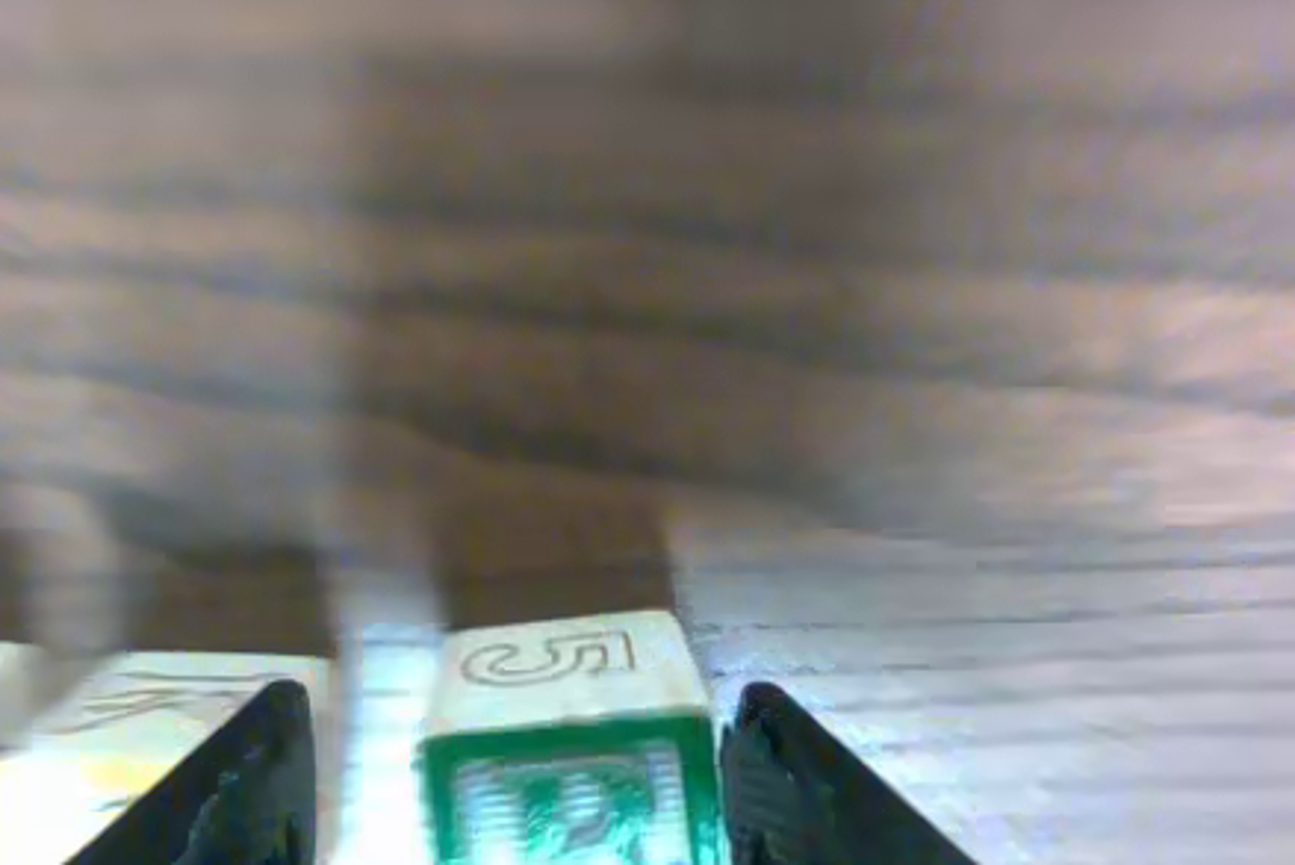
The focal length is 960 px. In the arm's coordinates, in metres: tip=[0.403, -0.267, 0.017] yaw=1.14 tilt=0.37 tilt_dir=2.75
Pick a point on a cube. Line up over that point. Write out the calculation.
Cube: pixel (567, 751)
Spot straight below the gripper: (501, 738)
Offset right in the picture ≈ 0.006 m
Offset up in the picture ≈ 0.003 m
Picture right, in the arm's axes = (cos(yaw), sin(yaw)) = (cos(1.14), sin(1.14)) = (0.418, 0.909)
Picture up, in the arm's axes = (-sin(yaw), cos(yaw)) = (-0.909, 0.418)
Move = offset right · picture right + offset up · picture up = 0.006 · (0.418, 0.909) + 0.003 · (-0.909, 0.418) = (0.000, 0.007) m
Goal = tip + move = (0.403, -0.267) + (0.000, 0.007) = (0.403, -0.260) m
Length of the move = √(0.000² + 0.007²) = 0.007 m
Already lined up (within 0.02 m)? 0.007 < 0.02, so yes
